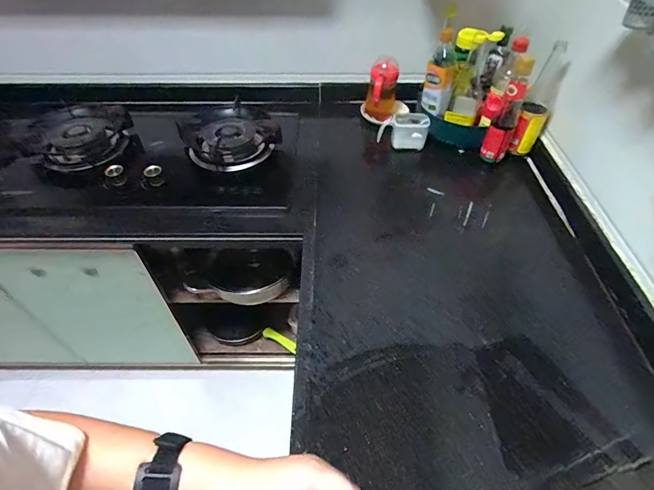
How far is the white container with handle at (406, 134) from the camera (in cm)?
106.0
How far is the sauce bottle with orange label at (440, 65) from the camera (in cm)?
99.3
